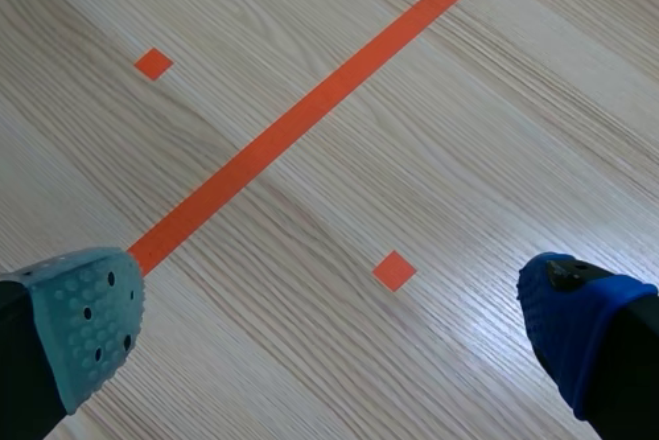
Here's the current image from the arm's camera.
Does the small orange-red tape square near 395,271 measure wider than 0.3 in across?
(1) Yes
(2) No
1
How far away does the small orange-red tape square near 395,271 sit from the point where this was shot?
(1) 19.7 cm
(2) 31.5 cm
2
